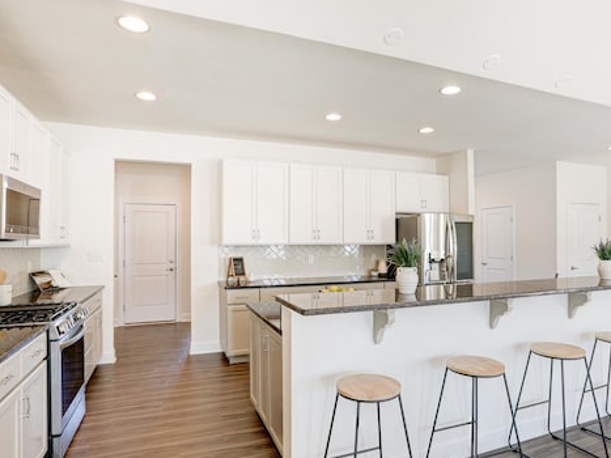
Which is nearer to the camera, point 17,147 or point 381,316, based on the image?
point 381,316

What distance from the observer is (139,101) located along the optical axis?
137 inches

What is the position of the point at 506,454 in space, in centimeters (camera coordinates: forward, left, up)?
(235, -132, -147)

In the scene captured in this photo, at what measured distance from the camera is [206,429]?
110 inches

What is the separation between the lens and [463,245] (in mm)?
4978

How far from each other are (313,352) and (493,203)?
5.81 metres

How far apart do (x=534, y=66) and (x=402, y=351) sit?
2.39m

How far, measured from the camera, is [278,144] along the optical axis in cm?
491

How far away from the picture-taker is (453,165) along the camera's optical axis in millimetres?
5309

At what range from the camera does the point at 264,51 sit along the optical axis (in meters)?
2.45

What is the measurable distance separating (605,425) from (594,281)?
107cm

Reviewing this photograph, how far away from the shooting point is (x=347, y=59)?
8.25ft

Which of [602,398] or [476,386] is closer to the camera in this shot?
[476,386]

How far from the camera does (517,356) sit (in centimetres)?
251

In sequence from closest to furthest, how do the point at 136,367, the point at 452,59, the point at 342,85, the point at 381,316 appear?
1. the point at 381,316
2. the point at 452,59
3. the point at 342,85
4. the point at 136,367

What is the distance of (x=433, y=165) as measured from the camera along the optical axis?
5603mm

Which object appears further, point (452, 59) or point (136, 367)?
point (136, 367)

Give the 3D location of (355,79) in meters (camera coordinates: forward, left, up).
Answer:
(2.85, -0.39, 1.15)

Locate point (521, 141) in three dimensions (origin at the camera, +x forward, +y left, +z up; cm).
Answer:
(453, -271, 109)

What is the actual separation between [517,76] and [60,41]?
317 centimetres

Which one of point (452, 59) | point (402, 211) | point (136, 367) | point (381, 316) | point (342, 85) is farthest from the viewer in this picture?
point (402, 211)

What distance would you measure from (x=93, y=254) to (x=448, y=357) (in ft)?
12.8

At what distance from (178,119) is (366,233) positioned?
8.71 feet
